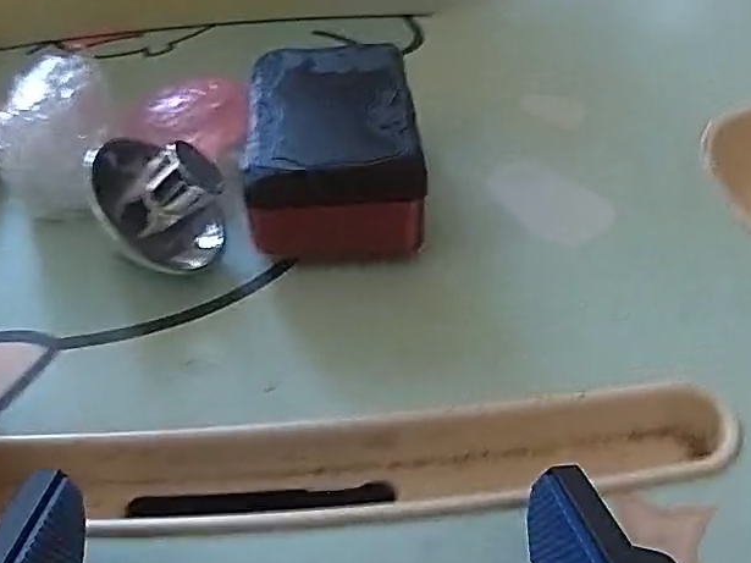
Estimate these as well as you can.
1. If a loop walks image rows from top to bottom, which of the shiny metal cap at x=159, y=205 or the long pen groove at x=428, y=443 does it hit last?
The long pen groove
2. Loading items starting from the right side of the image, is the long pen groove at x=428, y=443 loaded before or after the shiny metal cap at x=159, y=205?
Before
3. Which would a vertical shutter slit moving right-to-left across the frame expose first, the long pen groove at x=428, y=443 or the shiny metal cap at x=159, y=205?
The long pen groove
